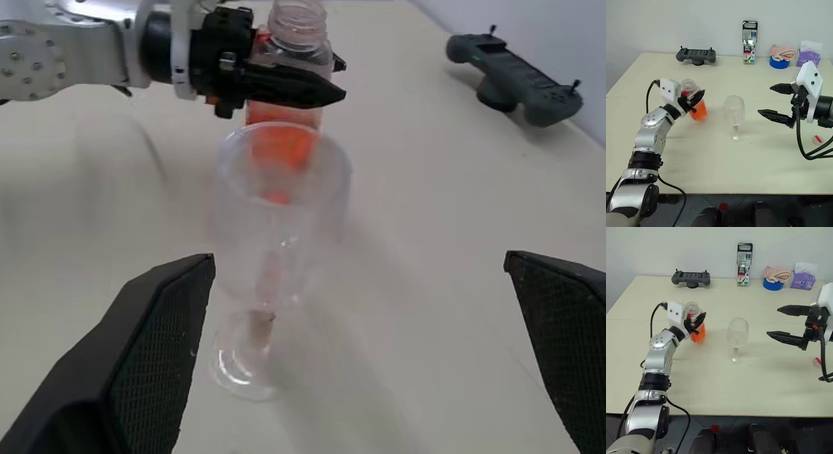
more distant of pixel (218,436) / pixel (245,36): pixel (245,36)
depth of pixel (197,42) (millimeters): 299
sensor-to-pixel (148,291) distance (millimeters): 76
sensor-to-pixel (402,349) distance (millimeters): 321
pixel (309,330) distance from viewpoint (millimeters): 321
Euclidean distance pixel (309,330) to pixel (218,436) (millimeters): 95
